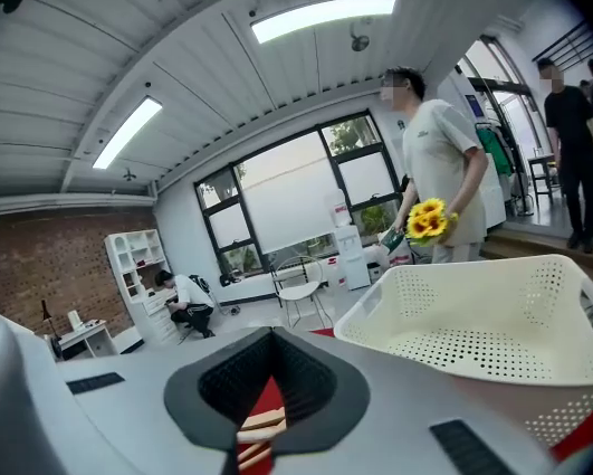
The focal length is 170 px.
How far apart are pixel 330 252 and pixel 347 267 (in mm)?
744

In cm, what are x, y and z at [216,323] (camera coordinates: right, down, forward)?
(-125.6, 137.8, 230.5)

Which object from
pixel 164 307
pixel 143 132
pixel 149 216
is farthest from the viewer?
pixel 149 216

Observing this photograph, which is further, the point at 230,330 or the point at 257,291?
the point at 257,291

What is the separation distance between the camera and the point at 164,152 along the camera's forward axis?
2.121m

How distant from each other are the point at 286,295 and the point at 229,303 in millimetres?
1995

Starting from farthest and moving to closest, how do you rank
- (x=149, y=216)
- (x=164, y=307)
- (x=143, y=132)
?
(x=149, y=216) > (x=164, y=307) > (x=143, y=132)

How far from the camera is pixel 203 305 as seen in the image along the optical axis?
6.535 feet

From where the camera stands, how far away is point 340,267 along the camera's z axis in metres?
2.227

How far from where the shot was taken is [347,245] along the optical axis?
218.3cm

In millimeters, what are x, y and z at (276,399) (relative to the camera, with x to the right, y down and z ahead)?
(-29, 314, 247)

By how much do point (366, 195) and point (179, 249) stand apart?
3783 millimetres

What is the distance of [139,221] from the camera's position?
258.0 centimetres

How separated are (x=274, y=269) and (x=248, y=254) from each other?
82.4 cm

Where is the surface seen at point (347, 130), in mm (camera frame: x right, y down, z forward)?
(915, -1831, 2628)

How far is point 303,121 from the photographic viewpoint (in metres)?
2.451

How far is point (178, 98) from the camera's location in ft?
4.416

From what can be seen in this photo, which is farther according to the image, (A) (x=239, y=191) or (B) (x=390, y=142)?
(A) (x=239, y=191)

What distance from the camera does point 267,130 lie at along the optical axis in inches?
99.37

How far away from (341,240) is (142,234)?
347.7 cm

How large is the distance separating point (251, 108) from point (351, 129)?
5.449 ft

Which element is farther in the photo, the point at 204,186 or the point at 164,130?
the point at 204,186

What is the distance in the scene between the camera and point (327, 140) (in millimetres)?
2687
